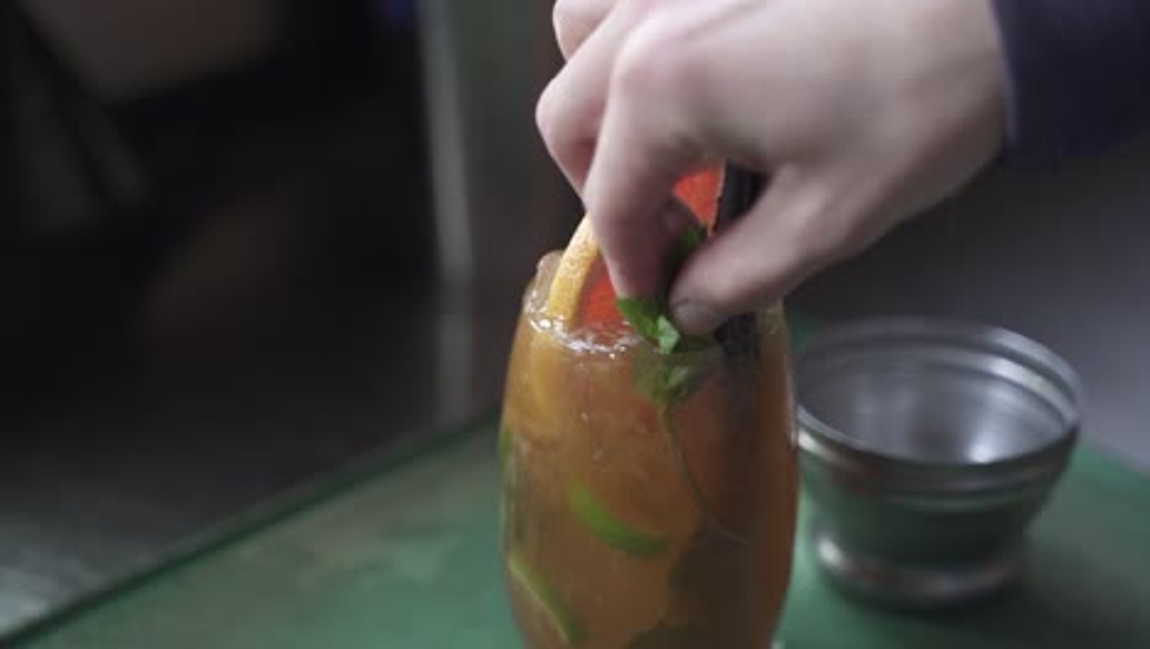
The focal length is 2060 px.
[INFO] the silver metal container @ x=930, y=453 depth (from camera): 720 mm
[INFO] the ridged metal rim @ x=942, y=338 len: 95 mm
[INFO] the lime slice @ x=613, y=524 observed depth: 550 mm
